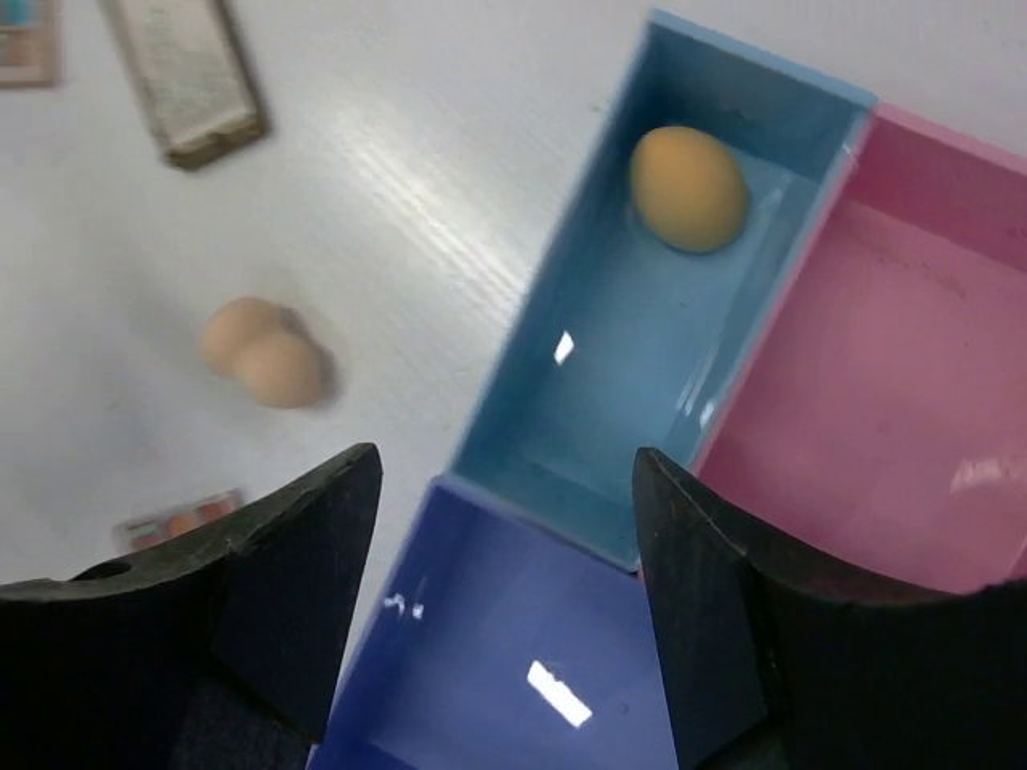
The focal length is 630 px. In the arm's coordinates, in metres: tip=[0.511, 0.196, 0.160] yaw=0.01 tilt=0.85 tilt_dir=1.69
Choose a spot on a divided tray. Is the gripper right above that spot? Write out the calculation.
Divided tray: at (506, 466)
Spot straight below the gripper: (555, 415)
Offset right in the picture ≈ -0.018 m
Offset up in the picture ≈ -0.019 m
Picture right, in the arm's axes = (cos(yaw), sin(yaw)) = (cos(0.01), sin(0.01)) = (1.000, 0.010)
Picture up, in the arm's axes = (-sin(yaw), cos(yaw)) = (-0.010, 1.000)
Move = offset right × picture right + offset up × picture up = -0.018 × (1.000, 0.010) + (-0.019) × (-0.010, 1.000) = (-0.018, -0.019) m
Goal = tip + move = (0.511, 0.196) + (-0.018, -0.019) = (0.493, 0.177) m
Distance to move = √((-0.018)² + (-0.019)²) = 0.026 m
Lined up (within 0.02 m)? 0.026 ≥ 0.02, so no
